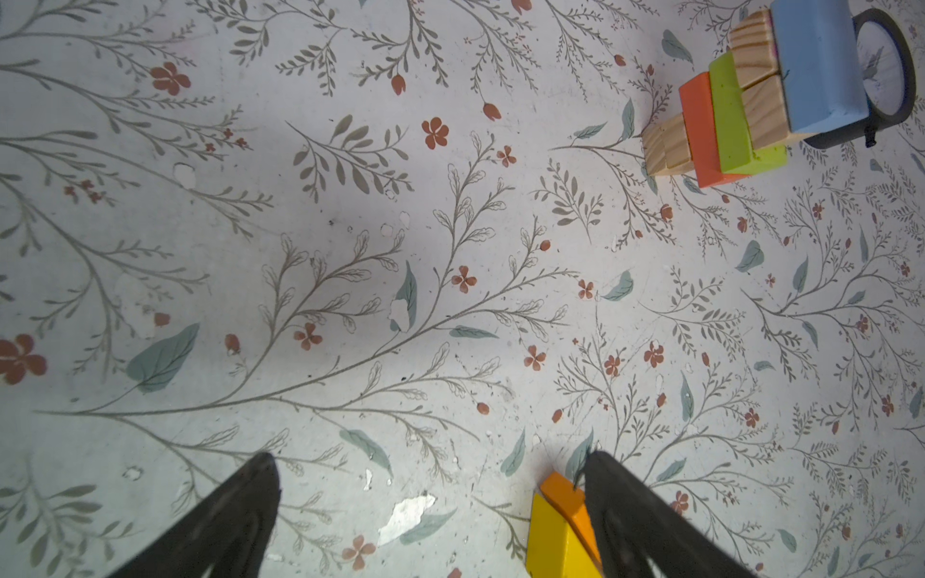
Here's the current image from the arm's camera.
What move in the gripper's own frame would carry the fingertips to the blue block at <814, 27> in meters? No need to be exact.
0.17 metres right, 0.12 metres up and 0.11 metres forward.
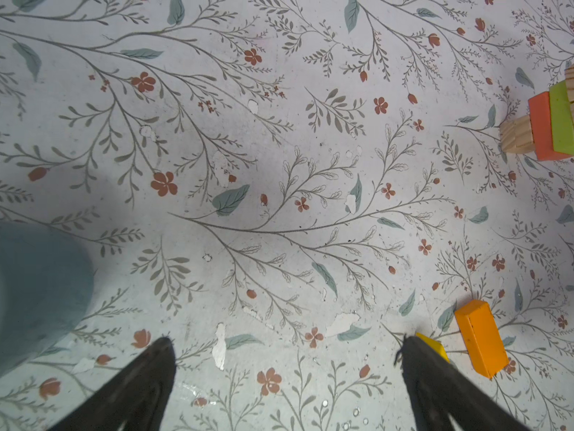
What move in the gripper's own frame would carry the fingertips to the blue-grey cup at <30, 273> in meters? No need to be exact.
0.12 metres left, 0.01 metres up and 0.03 metres forward.
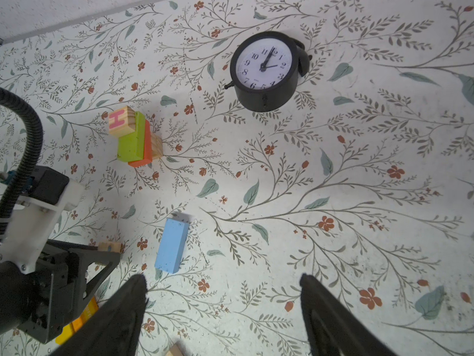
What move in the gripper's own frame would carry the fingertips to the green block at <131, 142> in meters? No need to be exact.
0.12 metres left, 0.01 metres up and 0.19 metres forward.
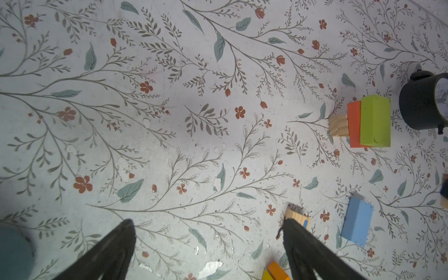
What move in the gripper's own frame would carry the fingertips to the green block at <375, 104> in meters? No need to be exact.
0.21 metres right, 0.03 metres up and 0.13 metres forward.
